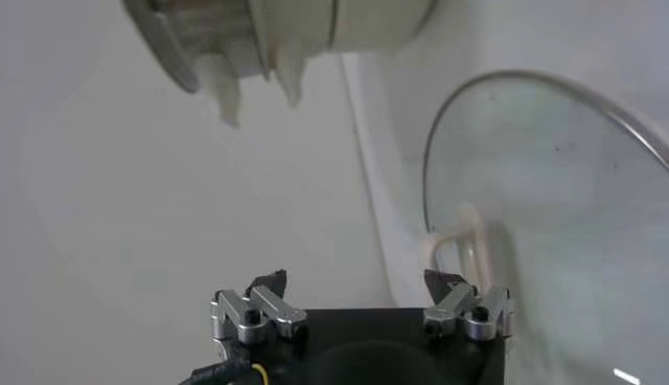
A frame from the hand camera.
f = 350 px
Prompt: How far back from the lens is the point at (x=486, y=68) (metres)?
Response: 0.239 metres.

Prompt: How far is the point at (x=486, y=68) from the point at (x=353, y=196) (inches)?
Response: 16.6 inches or so.

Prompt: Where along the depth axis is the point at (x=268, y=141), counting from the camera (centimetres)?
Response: About 61.0 centimetres.

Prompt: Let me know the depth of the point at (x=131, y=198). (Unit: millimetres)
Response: That's 581 millimetres.

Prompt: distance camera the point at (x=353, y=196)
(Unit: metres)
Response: Somewhere near 0.646 metres.

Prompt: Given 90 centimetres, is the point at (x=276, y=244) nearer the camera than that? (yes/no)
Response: Yes

